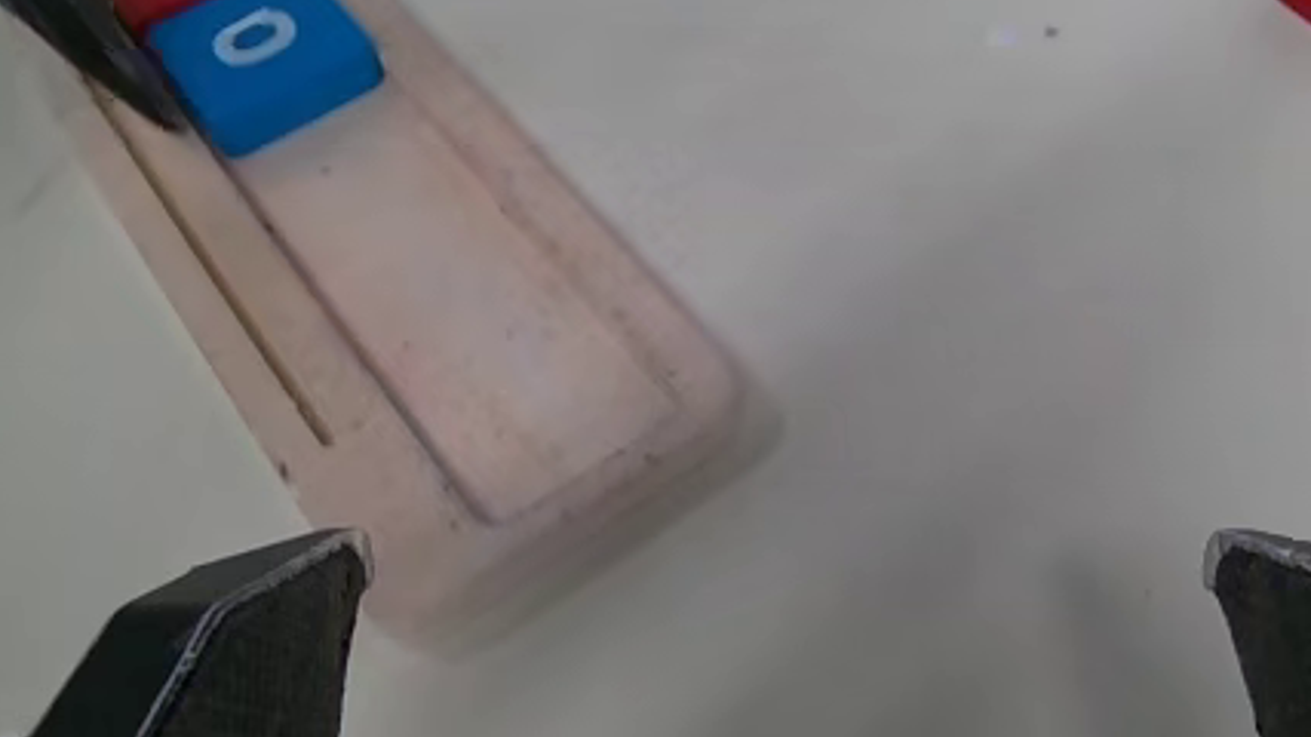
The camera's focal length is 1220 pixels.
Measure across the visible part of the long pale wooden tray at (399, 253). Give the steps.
Real size ≈ 6.3 cm
Endpoints: (237, 402), (525, 139)
Size in the image = √((525 - 237)² + (402 - 139)²) = 390 px
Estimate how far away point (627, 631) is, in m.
0.152
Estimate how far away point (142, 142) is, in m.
0.209
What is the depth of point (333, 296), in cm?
18.6
